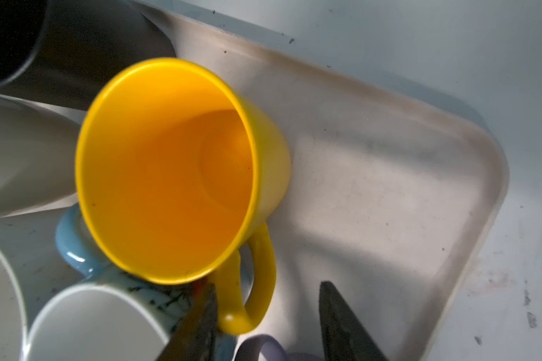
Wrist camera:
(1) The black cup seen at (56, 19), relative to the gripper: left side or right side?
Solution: left
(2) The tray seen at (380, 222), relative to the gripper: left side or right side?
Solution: right
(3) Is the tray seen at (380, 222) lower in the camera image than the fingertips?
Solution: no
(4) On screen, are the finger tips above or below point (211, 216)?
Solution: below
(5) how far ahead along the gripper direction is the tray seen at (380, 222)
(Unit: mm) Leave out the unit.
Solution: 66
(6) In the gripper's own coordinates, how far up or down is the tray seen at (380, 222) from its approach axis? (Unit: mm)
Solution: 23 down
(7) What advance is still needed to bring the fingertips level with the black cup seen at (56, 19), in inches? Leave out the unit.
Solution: 2.5
